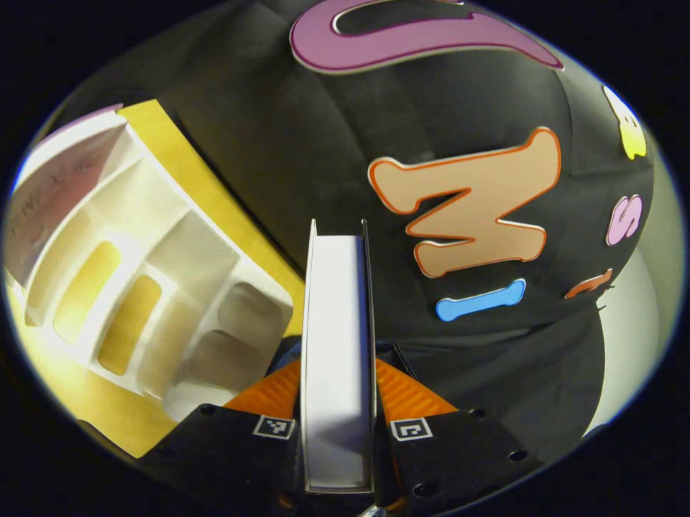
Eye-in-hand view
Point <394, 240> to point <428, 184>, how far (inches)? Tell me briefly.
Estimated: 5.7 in.
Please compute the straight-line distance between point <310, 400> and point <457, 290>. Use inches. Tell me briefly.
Somewhere around 19.1 in.
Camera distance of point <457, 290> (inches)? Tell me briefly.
19.1 in or so.
